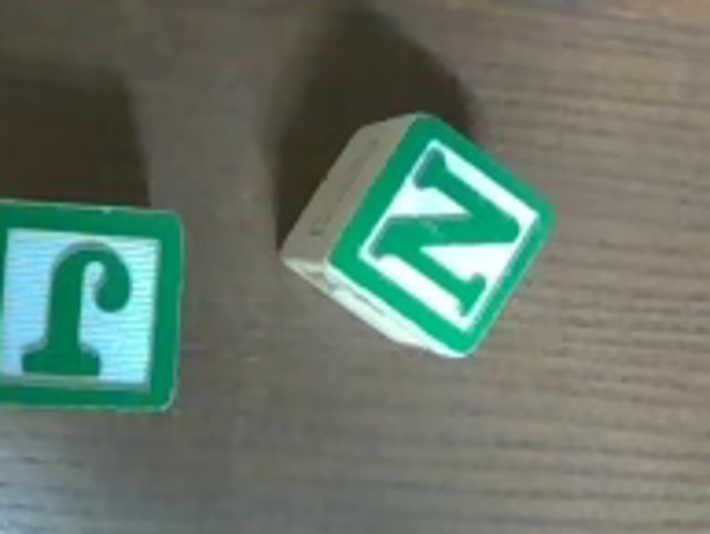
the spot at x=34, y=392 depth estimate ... 172 mm
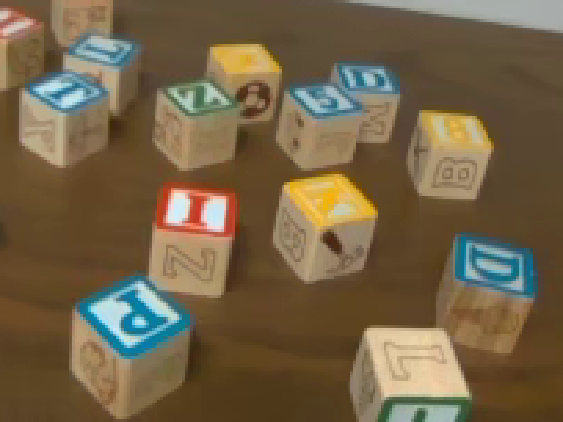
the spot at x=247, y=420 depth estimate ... 311 mm
